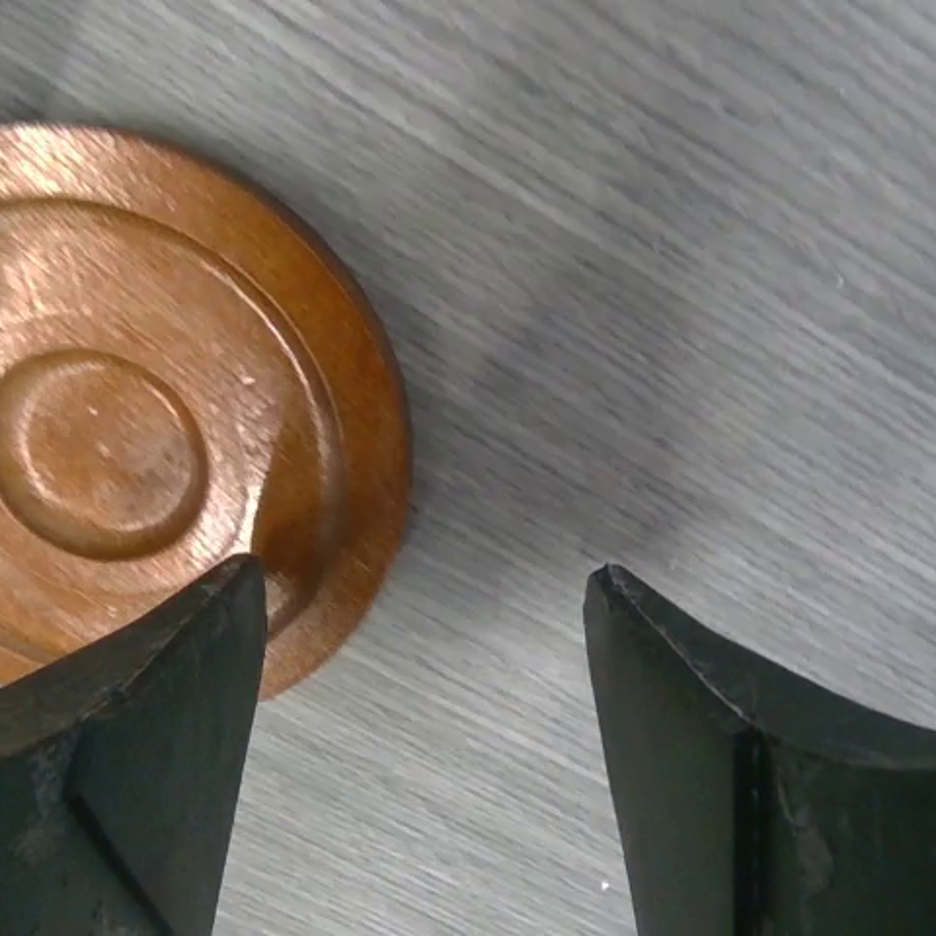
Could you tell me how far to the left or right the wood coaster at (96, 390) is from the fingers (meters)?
Left by 0.055m.

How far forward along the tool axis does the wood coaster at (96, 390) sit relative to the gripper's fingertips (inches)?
Around 0.8in.

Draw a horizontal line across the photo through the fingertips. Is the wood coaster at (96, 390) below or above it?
Above.

